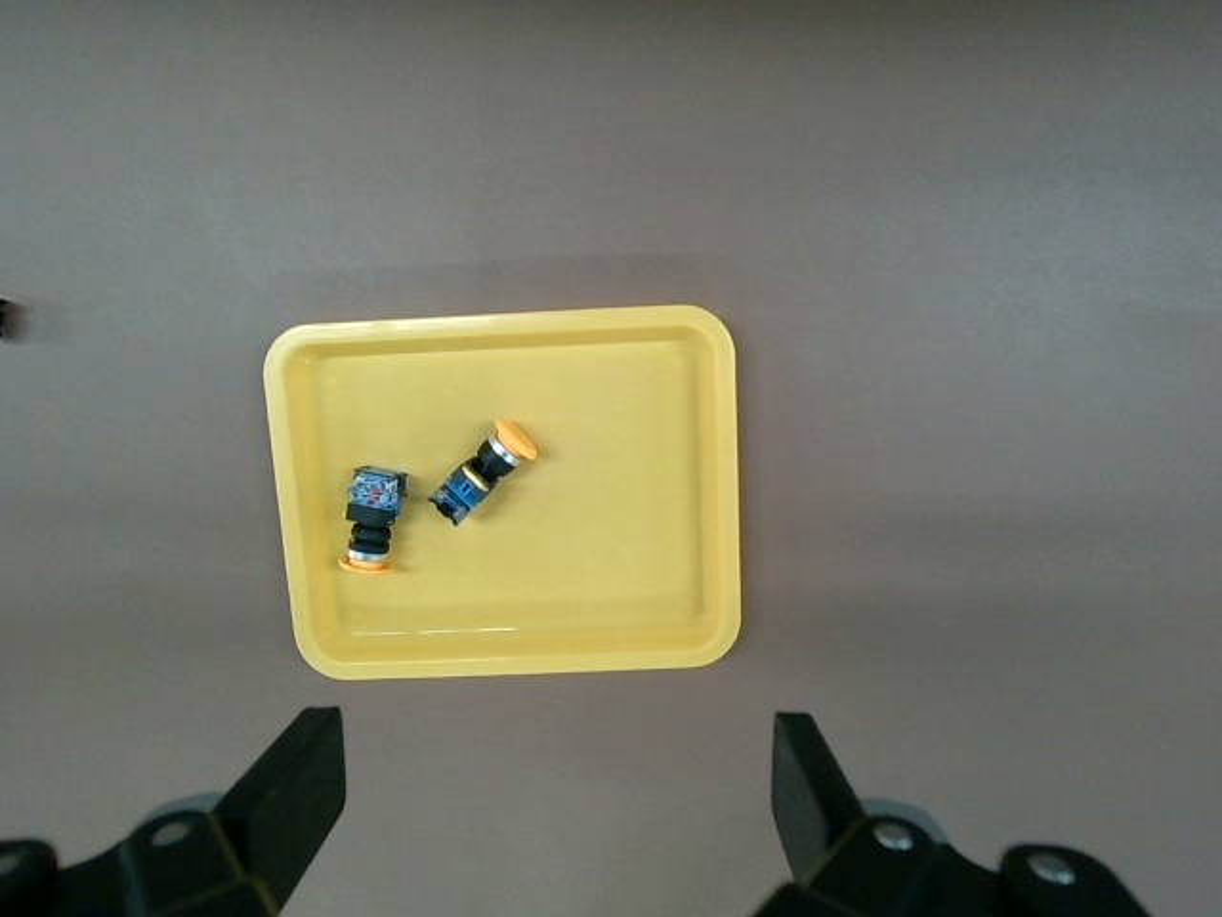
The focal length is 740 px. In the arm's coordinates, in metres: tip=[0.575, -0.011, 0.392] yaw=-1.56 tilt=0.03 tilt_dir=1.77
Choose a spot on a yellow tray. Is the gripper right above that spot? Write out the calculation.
Yellow tray: pixel (631, 497)
Where the gripper would land: (611, 477)
Error right in the picture ≈ 0.015 m
Error up in the picture ≈ -0.015 m
Picture right, in the arm's axes = (cos(yaw), sin(yaw)) = (cos(-1.56), sin(-1.56)) = (0.011, -1.000)
Picture up, in the arm's axes = (-sin(yaw), cos(yaw)) = (1.000, 0.011)
Move = error right · picture right + error up · picture up = 0.015 · (0.011, -1.000) + (-0.015) · (1.000, 0.011) = (-0.015, -0.015) m
Target = tip + move = (0.575, -0.011) + (-0.015, -0.015) = (0.560, -0.026) m
Distance to move = √((-0.015)² + (-0.015)²) = 0.021 m
Lined up (within 0.02 m)? 0.021 ≥ 0.02, so no
